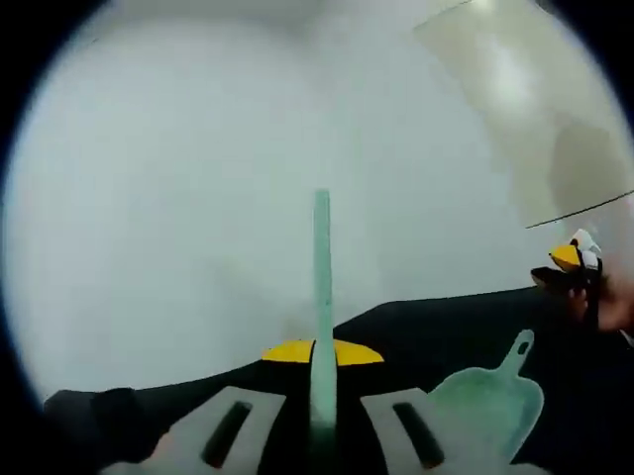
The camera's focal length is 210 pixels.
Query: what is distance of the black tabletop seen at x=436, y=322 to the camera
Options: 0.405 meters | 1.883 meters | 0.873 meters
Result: 0.405 meters
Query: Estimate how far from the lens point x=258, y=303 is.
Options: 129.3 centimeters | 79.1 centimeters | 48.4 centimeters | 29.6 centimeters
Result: 48.4 centimeters
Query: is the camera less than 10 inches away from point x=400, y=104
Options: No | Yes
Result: No
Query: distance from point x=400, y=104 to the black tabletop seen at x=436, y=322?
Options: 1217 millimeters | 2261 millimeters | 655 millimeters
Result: 655 millimeters
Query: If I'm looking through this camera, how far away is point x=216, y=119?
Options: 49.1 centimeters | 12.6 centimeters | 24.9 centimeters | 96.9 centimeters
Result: 49.1 centimeters
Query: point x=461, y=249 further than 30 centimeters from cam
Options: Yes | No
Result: Yes
